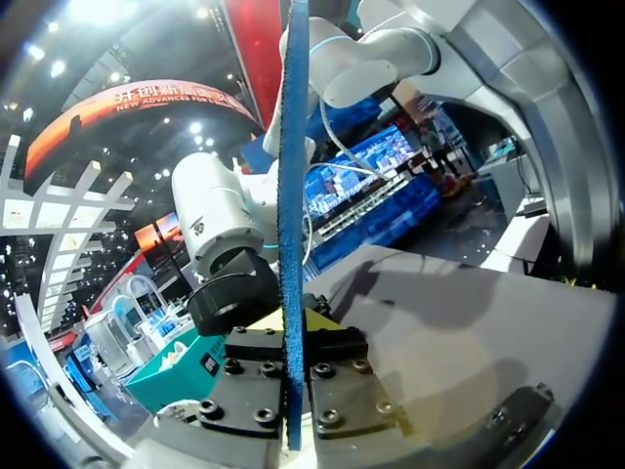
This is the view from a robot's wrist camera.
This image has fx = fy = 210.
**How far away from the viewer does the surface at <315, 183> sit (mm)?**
2415

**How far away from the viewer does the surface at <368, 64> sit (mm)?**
231

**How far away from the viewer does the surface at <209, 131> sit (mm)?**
4603

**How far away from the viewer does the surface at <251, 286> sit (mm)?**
156

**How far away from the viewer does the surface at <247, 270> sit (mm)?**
186

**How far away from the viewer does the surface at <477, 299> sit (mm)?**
220

